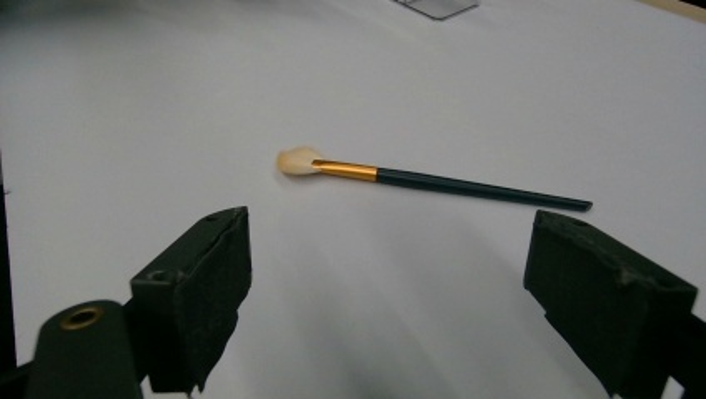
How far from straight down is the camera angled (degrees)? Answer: 40
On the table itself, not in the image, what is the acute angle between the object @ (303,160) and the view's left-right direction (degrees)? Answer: 10
